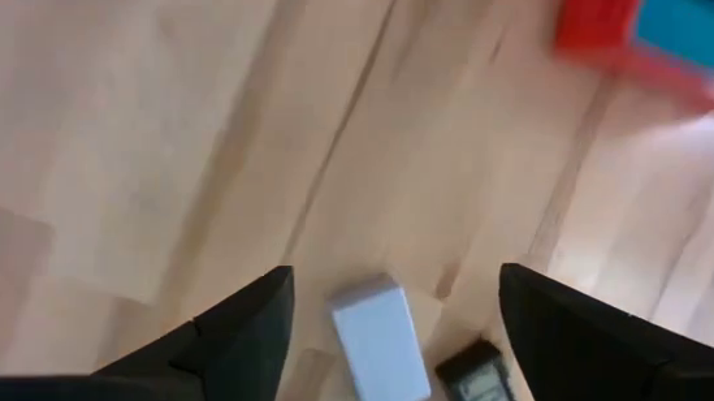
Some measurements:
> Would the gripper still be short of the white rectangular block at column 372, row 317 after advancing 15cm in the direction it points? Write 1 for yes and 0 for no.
0
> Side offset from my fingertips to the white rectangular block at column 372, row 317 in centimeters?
0.7cm to the left, approximately.
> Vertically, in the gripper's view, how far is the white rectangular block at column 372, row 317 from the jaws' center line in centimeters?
It's 5.5cm down.
